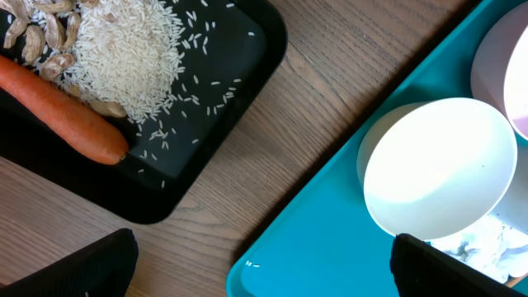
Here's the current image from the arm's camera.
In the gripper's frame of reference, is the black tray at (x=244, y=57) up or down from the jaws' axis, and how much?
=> Up by 4.4 centimeters.
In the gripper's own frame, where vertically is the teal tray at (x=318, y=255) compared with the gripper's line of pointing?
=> Down by 15.2 centimeters.
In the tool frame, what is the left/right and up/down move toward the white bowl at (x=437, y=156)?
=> Right by 15.8 centimeters, down by 4.1 centimeters.
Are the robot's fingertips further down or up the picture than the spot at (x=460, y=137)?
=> Down.
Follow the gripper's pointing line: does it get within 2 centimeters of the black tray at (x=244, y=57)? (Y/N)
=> N.
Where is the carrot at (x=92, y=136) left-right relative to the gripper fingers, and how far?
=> Left by 12.8 centimeters.
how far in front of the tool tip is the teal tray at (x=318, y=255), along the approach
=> 13.3 centimeters.
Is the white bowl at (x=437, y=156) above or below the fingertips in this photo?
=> Above.
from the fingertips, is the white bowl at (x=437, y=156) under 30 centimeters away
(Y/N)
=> Y.
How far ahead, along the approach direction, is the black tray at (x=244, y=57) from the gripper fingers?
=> 14.9 centimeters.
